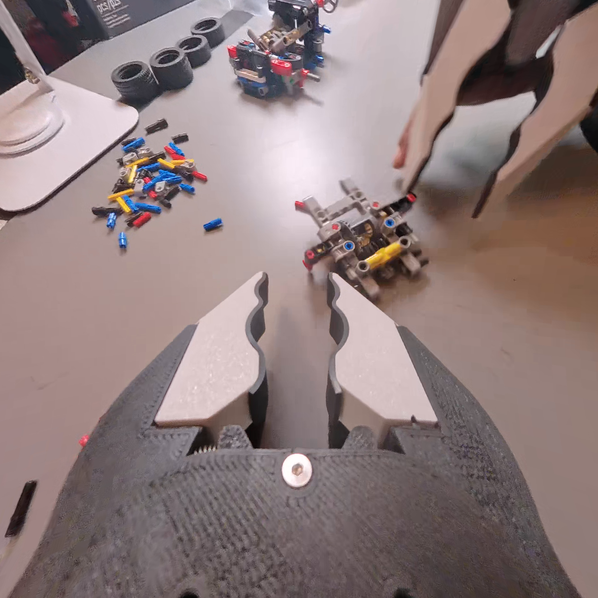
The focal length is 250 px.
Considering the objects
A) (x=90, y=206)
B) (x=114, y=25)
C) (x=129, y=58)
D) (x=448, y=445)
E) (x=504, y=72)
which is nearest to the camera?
(x=448, y=445)

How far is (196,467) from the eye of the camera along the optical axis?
0.050 m

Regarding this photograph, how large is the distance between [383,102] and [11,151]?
1.280ft

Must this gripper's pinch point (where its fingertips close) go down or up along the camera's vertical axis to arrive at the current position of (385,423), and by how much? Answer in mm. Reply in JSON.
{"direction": "down", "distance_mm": 46}

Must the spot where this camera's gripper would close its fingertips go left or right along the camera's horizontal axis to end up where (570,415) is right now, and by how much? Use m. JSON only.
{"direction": "right", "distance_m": 0.145}

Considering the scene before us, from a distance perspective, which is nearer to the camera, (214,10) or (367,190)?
(367,190)

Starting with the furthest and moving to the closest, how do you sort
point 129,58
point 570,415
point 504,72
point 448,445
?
point 129,58 → point 504,72 → point 570,415 → point 448,445

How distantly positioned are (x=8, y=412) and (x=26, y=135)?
288 millimetres

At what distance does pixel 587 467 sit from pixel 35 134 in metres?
0.521

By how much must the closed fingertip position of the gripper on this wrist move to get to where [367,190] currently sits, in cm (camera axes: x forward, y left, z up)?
(5.7, -5.7, 7.7)

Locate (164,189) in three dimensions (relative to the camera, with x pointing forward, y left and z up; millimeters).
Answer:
(225, 120, 98)

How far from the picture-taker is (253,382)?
72 millimetres

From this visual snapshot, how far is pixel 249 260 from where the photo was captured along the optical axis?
0.635 ft

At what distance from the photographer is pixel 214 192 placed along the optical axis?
8.88 inches

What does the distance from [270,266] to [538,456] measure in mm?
188

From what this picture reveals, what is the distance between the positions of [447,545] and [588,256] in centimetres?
22.3

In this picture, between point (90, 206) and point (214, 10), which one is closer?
point (90, 206)

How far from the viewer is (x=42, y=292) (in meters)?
0.198

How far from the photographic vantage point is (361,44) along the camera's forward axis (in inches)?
11.81

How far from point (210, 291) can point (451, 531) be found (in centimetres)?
17.5

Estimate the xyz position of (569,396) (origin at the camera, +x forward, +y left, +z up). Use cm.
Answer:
(13.8, -14.8, -5.4)

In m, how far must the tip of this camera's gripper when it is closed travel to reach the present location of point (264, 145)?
0.167

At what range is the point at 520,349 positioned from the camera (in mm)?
150

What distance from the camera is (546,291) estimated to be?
0.162 m

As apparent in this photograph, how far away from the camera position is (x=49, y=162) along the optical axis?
0.258 m

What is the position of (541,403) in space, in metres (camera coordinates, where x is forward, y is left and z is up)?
(0.138, -0.133, -0.057)

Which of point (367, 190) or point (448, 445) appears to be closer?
point (448, 445)
